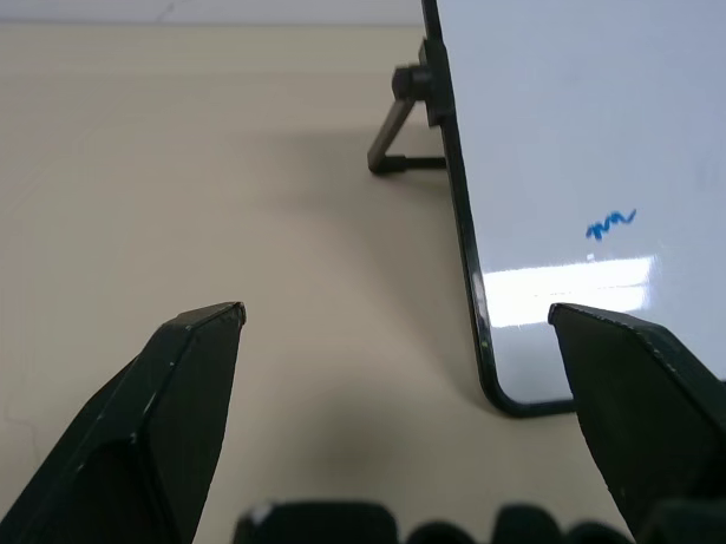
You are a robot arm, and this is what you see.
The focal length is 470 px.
Not the pixel distance, the real one: how far is pixel (554, 217) from pixel (383, 306)? A rough figure will do.

approx. 3 inches

Along the viewing direction, how far away is pixel (495, 325)? A rough figure will do.

approx. 6 inches

is pixel (210, 451) closer than 5 inches to the camera
Write 1 for yes and 0 for no.

1

Pixel (504, 386) vs pixel (383, 306), which is nearer the lens?

pixel (504, 386)

Is the camera more than 10 inches away from pixel (605, 256)? Write 1 for yes and 0 for no.

0

How far apart are pixel (210, 451) and pixel (605, 256) in real space, point to point? A rough figure will do.

approx. 6 inches

Find the depth of pixel (528, 263). A rough figure will do.

approx. 7 inches

What depth would a depth sensor at the camera report for pixel (554, 217)? A rough figure will do.

approx. 7 inches

